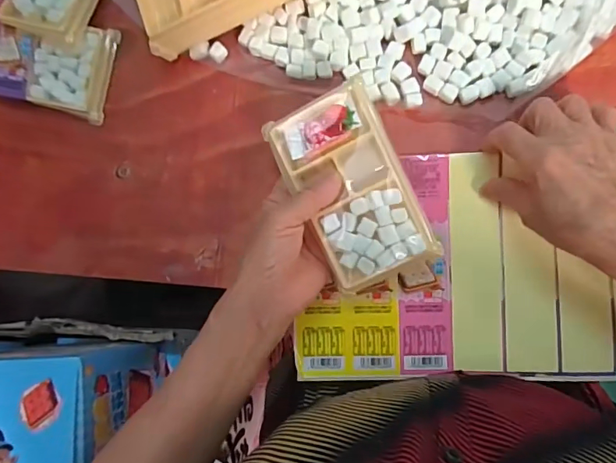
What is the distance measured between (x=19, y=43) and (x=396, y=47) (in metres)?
0.310

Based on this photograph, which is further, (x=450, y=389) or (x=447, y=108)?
(x=447, y=108)

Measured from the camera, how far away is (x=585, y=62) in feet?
1.156

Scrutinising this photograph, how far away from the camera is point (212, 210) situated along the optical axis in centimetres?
39.4

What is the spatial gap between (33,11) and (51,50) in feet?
0.096

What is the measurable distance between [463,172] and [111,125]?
0.297m

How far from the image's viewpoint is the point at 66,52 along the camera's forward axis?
42.5cm

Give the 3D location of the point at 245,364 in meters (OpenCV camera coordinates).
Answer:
(-0.041, 0.091, 0.317)

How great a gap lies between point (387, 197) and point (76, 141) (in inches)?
10.82

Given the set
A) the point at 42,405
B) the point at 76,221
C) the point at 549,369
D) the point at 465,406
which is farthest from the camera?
the point at 76,221

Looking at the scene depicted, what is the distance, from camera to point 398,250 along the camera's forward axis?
32.7cm

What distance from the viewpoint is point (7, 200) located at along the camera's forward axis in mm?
430

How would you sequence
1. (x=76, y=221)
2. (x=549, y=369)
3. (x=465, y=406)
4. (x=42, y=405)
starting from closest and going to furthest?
(x=465, y=406) → (x=549, y=369) → (x=42, y=405) → (x=76, y=221)

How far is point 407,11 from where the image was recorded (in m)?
0.376

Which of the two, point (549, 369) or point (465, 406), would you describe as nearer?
point (465, 406)

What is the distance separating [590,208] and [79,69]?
40.5 cm

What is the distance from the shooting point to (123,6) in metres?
0.433

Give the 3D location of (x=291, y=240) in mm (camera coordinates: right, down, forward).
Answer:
(-10, 8, 317)

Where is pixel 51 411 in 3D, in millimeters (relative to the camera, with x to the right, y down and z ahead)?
(-191, 138, 363)

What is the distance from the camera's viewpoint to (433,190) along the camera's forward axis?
0.364 m

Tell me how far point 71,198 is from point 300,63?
22.2 centimetres

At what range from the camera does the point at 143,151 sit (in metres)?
0.420

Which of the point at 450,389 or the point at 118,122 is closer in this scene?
the point at 450,389
